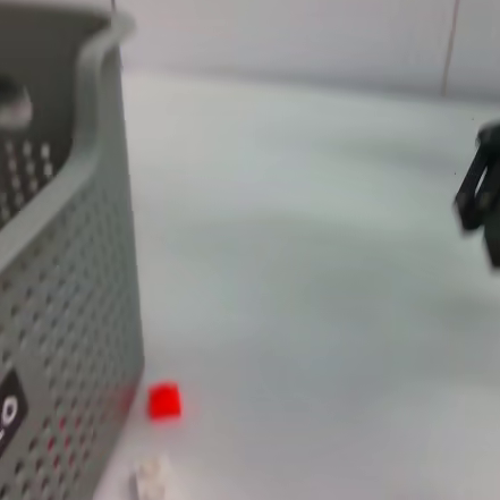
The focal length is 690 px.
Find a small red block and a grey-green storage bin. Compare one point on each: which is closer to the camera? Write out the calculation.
Small red block: at (166, 400), depth ~ 36.3 cm
Grey-green storage bin: at (47, 361), depth ~ 25.1 cm
Compare the depths: 25.1 < 36.3
Closer to the camera: grey-green storage bin
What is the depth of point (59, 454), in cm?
26.4
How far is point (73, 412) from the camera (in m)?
0.274
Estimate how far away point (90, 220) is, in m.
0.277
